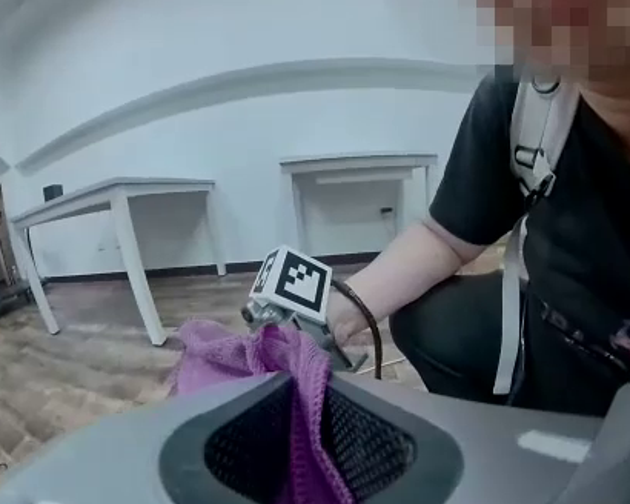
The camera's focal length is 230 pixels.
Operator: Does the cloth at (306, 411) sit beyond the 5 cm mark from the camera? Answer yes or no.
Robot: yes
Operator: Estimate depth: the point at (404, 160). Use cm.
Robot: 108.9 cm
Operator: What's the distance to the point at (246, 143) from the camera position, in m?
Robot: 1.539 m
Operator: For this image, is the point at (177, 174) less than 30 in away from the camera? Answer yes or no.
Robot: no
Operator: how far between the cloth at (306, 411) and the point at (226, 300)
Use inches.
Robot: 54.4 in
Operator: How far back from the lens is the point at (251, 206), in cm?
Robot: 166.4 cm
